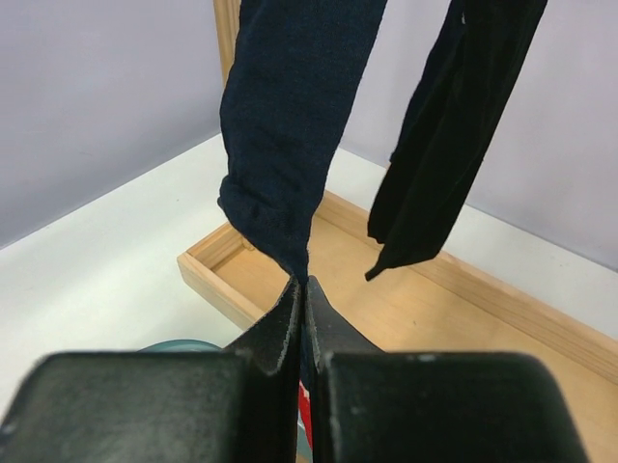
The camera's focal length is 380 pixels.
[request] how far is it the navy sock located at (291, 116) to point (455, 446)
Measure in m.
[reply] 0.121
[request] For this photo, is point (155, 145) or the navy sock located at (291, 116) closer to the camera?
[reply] navy sock located at (291, 116)
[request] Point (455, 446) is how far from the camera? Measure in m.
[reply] 0.029
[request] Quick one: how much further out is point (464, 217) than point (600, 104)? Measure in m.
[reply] 0.151
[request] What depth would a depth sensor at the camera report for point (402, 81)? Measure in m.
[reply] 0.629
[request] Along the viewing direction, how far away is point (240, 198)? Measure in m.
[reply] 0.144
